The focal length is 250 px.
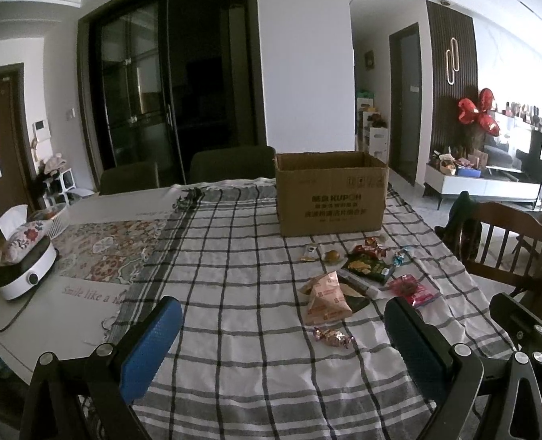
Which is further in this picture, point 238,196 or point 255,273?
point 238,196

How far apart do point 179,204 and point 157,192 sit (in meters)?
0.246

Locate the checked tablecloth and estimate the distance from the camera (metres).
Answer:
(246, 377), 0.259 metres

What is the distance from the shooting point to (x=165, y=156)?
1813 millimetres

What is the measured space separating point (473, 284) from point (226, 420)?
17.81 inches

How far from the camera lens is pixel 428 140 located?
2.245m

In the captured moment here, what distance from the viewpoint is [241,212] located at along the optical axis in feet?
2.220

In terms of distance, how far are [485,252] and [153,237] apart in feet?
3.033

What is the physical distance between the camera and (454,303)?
1.007 feet

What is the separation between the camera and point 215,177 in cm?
98.7

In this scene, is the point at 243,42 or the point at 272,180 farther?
the point at 243,42

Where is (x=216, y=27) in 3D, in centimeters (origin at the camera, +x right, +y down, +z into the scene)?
(-42.9, -144.6, 139.4)

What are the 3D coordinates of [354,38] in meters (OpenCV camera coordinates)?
(1.473, -3.368, 3.415)

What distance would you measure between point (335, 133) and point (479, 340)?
1544 mm

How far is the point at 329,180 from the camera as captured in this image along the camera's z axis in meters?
0.473

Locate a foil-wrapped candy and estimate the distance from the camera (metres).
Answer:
(332, 337), 0.287 metres

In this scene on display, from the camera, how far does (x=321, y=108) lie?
1.490m

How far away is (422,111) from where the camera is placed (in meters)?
2.267

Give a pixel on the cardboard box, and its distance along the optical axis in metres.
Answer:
(331,193), 0.486 metres

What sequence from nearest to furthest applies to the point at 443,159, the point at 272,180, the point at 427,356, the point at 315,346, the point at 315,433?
the point at 427,356, the point at 315,433, the point at 315,346, the point at 272,180, the point at 443,159
